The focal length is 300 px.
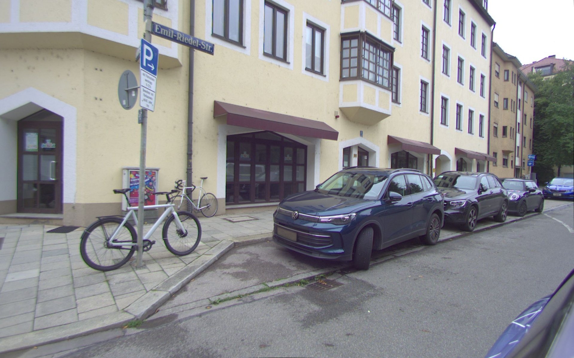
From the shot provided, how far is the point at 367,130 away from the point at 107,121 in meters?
10.7

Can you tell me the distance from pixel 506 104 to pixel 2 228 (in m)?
42.1

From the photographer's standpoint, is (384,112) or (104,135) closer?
(104,135)

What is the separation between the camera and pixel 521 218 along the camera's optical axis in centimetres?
1063

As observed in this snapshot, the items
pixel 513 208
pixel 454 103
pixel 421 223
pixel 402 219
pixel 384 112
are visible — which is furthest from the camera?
pixel 454 103

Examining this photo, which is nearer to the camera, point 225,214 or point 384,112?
point 225,214

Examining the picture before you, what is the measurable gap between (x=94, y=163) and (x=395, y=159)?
14926 millimetres

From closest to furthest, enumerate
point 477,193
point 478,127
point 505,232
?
point 505,232, point 477,193, point 478,127

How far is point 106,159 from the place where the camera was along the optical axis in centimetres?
687

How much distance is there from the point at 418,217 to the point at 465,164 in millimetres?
21316

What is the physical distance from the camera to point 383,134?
14.9 meters

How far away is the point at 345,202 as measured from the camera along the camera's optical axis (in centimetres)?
488

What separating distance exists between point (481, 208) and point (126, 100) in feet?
30.5

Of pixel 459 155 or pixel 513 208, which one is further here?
pixel 459 155

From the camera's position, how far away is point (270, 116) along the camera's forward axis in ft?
30.7

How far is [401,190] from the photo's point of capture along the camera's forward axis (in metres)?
6.15

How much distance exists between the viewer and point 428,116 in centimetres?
1836

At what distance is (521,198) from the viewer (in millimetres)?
11353

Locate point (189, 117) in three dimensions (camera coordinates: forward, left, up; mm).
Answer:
(8052, 2555, 1530)

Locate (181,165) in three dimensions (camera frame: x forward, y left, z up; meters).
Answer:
(8.08, 2.75, 0.26)

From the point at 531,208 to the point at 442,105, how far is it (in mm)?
9619

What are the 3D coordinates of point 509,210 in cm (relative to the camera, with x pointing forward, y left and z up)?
(1028, -782, -116)

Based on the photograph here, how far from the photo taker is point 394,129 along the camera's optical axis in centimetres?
1574
